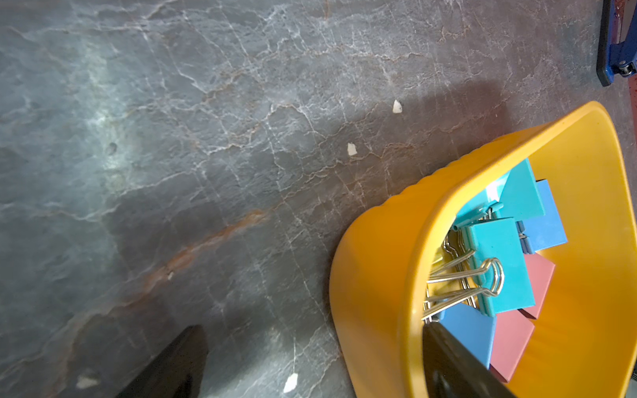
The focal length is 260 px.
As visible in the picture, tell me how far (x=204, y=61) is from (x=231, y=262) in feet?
0.275

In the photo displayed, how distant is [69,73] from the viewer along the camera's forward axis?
90mm

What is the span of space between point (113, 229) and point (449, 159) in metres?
0.209

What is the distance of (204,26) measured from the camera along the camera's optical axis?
113 mm

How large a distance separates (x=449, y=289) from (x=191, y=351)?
0.149m

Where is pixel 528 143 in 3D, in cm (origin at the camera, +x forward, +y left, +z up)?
(12.5, -9.8, 2.4)

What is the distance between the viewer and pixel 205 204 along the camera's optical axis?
0.113 m

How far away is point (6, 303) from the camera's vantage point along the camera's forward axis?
8.2 centimetres

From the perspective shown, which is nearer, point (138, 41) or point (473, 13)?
point (138, 41)

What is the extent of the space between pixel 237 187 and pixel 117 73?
60mm

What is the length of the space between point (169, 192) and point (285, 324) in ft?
0.256

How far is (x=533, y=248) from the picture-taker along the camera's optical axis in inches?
8.82

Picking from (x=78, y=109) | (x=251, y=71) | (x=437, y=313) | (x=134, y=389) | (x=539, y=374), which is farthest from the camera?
(x=539, y=374)

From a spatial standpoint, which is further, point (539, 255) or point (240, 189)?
point (539, 255)

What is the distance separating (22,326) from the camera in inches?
3.29

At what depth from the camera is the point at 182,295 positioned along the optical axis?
0.352ft

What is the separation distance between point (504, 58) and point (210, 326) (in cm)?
31.7

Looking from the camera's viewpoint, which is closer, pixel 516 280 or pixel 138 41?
pixel 138 41

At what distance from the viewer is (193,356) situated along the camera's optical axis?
89 mm

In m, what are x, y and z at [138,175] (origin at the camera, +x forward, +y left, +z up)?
(0.100, 0.069, 0.009)

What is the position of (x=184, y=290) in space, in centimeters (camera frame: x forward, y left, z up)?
(10.8, 5.4, -3.4)

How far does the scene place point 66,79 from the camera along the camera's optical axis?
0.089 meters

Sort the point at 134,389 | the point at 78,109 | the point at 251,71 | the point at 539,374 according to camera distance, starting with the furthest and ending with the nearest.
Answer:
the point at 539,374
the point at 251,71
the point at 78,109
the point at 134,389
